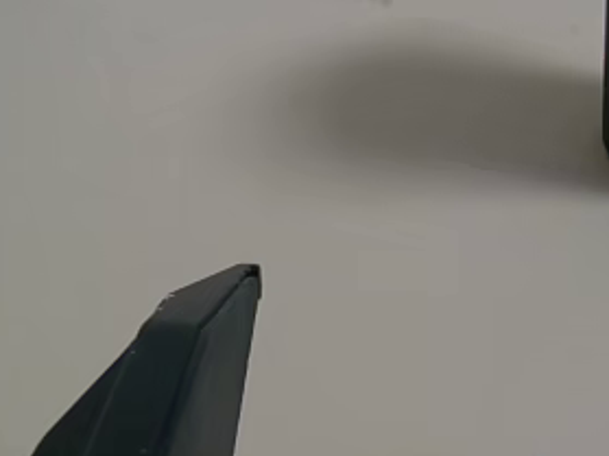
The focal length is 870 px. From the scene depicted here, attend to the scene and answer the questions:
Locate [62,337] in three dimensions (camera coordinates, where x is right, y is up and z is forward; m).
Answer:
(-0.067, -0.031, 0.254)

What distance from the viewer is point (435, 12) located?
344mm

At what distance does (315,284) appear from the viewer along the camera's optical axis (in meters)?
0.244

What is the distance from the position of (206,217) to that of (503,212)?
0.306ft

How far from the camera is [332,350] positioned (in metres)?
0.225

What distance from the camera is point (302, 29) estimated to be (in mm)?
351

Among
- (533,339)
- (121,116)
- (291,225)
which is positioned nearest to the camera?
(533,339)

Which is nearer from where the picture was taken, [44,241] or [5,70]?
[44,241]

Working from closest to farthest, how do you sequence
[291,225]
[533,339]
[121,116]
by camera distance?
[533,339] < [291,225] < [121,116]

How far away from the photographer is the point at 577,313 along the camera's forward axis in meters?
0.214

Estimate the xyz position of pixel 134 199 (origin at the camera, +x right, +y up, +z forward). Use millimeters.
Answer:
(-55, 9, 294)

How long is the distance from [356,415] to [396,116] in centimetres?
12.2

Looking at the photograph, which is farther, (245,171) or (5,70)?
(5,70)

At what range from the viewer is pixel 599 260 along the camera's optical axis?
0.225 m

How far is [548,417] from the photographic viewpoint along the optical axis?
7.59 inches

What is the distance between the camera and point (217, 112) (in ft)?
1.055

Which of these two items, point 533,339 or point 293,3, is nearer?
point 533,339

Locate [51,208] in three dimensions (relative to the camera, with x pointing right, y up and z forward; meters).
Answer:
(-0.083, 0.006, 0.301)

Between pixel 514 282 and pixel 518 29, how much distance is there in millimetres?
134

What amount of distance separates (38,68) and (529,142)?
0.204 m

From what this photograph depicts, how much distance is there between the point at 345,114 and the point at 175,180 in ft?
0.202

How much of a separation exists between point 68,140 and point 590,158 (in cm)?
18.7

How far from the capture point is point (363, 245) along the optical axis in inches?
9.89
